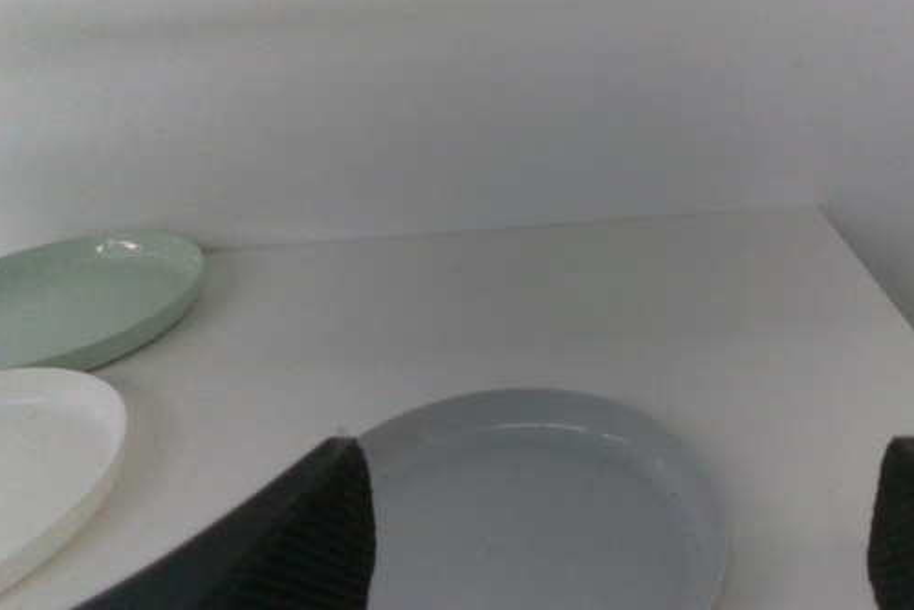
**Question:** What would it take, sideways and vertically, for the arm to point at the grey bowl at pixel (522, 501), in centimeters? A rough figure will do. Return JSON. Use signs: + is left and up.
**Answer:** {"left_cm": 3, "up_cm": -15}

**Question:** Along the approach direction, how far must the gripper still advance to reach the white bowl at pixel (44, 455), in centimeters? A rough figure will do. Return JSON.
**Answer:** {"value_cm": 26}

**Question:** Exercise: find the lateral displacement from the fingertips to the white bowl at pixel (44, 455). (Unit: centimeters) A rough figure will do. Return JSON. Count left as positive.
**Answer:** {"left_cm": 28}

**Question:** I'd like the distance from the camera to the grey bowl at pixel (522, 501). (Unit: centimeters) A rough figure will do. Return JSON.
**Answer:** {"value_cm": 37}

